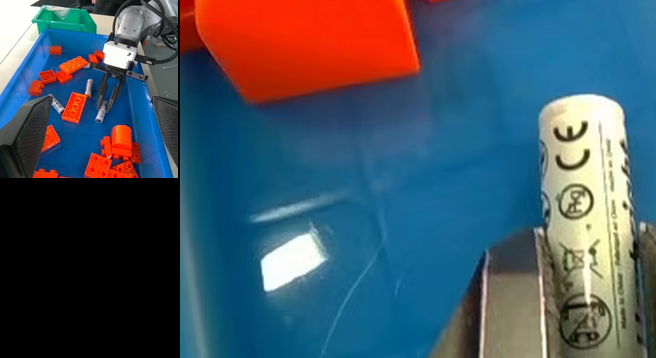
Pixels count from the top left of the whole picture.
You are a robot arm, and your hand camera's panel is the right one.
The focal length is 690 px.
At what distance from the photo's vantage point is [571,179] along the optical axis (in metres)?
0.103

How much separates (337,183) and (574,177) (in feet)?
0.138

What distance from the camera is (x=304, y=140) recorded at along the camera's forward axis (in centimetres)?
12.5

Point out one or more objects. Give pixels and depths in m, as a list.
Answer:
- battery (590, 222): 0.097 m

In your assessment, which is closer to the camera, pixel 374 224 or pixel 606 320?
pixel 606 320

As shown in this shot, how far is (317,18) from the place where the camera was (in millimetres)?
110

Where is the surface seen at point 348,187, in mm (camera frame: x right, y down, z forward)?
(-12, 2, 122)

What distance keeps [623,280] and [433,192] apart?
3.9 cm

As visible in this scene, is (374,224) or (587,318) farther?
(374,224)

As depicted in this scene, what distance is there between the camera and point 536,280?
0.082m

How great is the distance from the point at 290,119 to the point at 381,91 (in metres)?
0.017

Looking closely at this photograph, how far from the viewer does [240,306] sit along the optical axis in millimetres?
114

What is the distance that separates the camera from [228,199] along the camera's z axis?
0.122 m

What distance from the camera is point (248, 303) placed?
0.114 metres

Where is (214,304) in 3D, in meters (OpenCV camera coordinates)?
(-0.032, 0.020, 0.114)

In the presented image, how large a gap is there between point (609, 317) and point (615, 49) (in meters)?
0.057

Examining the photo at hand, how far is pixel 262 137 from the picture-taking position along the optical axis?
12.6cm
